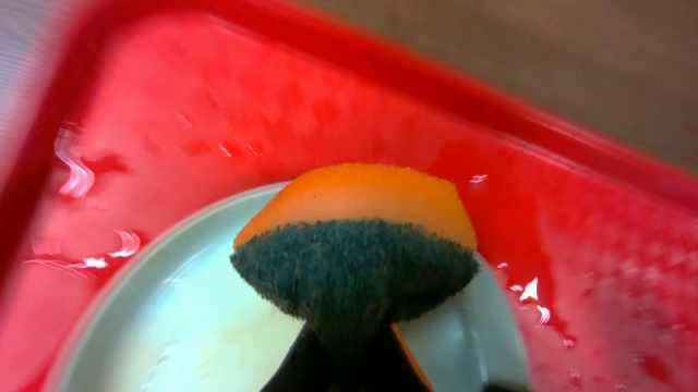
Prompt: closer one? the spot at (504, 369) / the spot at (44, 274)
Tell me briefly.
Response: The nearer one is the spot at (44, 274).

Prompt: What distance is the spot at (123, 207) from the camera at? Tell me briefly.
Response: About 142 mm from the camera.

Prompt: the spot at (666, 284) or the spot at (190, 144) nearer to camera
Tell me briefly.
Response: Should be the spot at (190, 144).

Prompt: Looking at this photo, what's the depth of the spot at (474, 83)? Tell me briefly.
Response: Somewhere near 188 mm.

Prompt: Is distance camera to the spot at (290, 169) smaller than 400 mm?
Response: Yes

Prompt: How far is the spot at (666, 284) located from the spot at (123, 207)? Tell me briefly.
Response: I'd say 304 mm.

